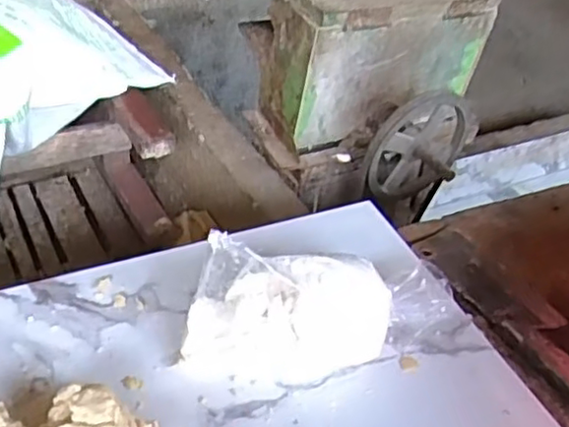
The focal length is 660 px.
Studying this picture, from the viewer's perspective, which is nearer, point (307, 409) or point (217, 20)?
point (307, 409)

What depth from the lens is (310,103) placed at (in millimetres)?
1001

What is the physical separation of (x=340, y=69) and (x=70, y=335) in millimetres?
602

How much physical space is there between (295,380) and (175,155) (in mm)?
798

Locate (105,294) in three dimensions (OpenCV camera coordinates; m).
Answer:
(-0.155, 0.071, 0.572)

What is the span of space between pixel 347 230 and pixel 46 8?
63.9 centimetres

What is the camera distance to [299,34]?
96.1 centimetres

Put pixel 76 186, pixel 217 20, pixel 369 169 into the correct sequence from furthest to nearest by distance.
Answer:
pixel 217 20
pixel 76 186
pixel 369 169

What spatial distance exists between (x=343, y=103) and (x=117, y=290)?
57.5 centimetres

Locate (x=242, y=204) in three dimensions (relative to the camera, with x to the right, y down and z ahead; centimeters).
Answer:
(-6.7, -1.5, 105.4)

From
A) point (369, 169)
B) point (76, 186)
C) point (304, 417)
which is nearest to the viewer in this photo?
point (304, 417)

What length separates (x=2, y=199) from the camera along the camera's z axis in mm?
1174

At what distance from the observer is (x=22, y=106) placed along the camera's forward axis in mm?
924

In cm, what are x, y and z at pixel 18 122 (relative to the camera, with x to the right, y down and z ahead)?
(-37.9, -13.0, 93.3)

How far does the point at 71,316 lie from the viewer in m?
0.553

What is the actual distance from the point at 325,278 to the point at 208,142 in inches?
25.78

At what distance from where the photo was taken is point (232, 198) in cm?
107.6

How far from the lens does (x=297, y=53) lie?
974 mm

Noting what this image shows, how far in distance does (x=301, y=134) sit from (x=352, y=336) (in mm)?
560

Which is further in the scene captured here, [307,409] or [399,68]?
[399,68]

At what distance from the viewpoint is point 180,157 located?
4.046 ft

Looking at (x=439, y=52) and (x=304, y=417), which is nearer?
(x=304, y=417)

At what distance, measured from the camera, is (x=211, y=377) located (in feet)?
1.733
